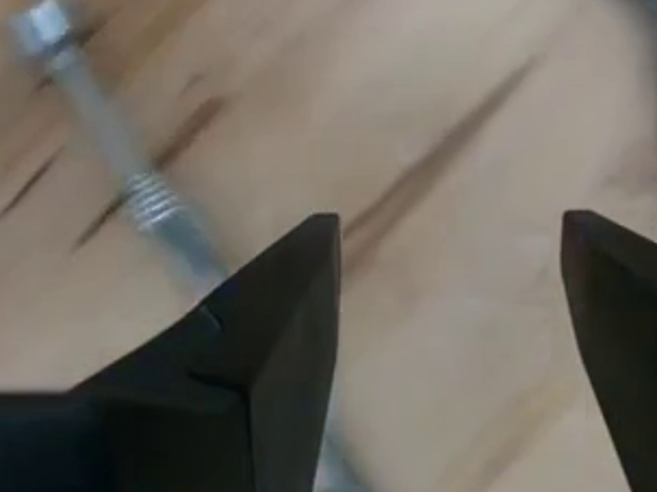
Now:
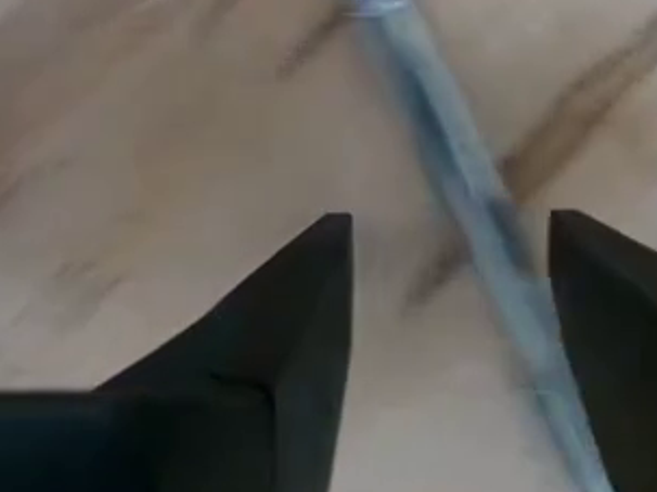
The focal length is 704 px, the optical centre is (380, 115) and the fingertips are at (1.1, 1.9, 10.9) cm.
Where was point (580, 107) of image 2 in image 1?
[345, 251]
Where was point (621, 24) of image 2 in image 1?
[376, 180]
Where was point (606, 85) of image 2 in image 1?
[364, 233]
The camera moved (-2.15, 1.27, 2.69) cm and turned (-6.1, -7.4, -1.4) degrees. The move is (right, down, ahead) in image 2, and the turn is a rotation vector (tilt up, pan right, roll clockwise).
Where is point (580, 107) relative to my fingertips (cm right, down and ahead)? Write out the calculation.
In image 1: (345, 251)
Lens distortion: small
Corrected for the turn = (345, 251) rotated by (6.1, 7.4, 1.4) degrees = (434, 175)
Disparity in x = 434 - 580 = -146 px
Pixels from centre = 434 - 380 = 54 px
Depth = (focal length * move right - pixels from centre * move ahead) / disparity = (704 * (-2.15) - 54 * 2.69) / (-146) = (-1513.6 - 145.26) / (-146) = -1658.86 / (-146) = 11.4 cm
Right of the camera = (x - centre x) * depth / focal length = (580 - 380) * 11.4 / 704 = 3.2 cm
Down from the camera = (y - centre y) * depth / focal length = (107 - 115) * 11.4 / 704 = -0.1 cm
From the fingertips = (right, down, depth) - fingertips = (3.2, -0.1, 11.4) - (1.1, 1.9, 10.9) = (2.1, -2.0, 0.5) cm
Between the fingers? maybe
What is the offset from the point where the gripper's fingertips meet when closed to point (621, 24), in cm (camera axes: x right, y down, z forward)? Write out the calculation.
In image 1: (376, 180)
Lens distortion: small
Corrected for the turn = (376, 180) rotated by (6.1, 7.4, 1.4) degrees = (467, 106)
Disparity in x = 467 - 621 = -154 px
Pixels from centre = 467 - 380 = 87 px
Depth = (focal length * move right - pixels from centre * move ahead) / disparity = (704 * (-2.15) - 87 * 2.69) / (-154) = (-1513.6 - 234.03) / (-154) = -1747.63 / (-154) = 11.3 cm
Right of the camera = (x - centre x) * depth / focal length = (621 - 380) * 11.3 / 704 = 3.9 cm
Down from the camera = (y - centre y) * depth / focal length = (24 - 115) * 11.3 / 704 = -1.5 cm
From the fingertips = (right, down, depth) - fingertips = (3.9, -1.5, 11.3) - (1.1, 1.9, 10.9) = (2.8, -3.4, 0.4) cm
Between the fingers? no
